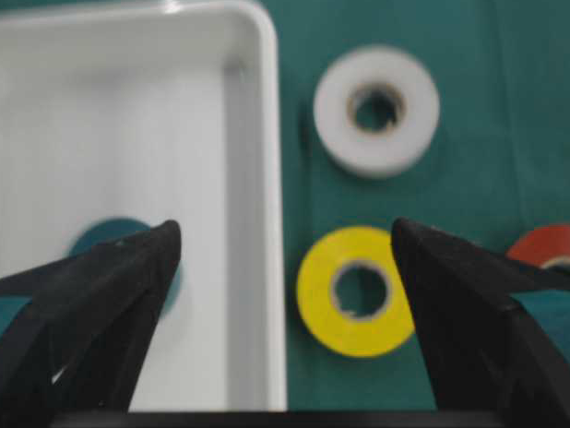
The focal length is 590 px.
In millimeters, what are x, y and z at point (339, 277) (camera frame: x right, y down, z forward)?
(34, 39, 364)

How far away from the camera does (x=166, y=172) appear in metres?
0.397

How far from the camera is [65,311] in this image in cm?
9.6

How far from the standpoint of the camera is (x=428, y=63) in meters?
0.391

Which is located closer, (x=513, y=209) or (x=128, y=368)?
(x=128, y=368)

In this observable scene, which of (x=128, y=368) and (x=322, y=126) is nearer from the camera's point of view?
(x=128, y=368)

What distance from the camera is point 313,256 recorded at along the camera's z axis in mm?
356

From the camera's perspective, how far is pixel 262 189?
1.167ft

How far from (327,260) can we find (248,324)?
0.065 meters

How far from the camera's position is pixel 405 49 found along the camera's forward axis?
395mm

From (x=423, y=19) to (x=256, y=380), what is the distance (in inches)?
10.27

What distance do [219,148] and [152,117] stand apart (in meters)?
0.054

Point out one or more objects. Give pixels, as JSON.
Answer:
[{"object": "teal tape", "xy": [102, 235]}]

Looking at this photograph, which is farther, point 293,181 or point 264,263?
point 293,181

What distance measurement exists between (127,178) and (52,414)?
12.63 inches

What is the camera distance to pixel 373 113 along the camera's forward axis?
383mm

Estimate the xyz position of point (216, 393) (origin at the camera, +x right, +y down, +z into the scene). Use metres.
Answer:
(-0.042, 0.111, 0.361)

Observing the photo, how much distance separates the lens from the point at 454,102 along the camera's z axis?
1.259 feet
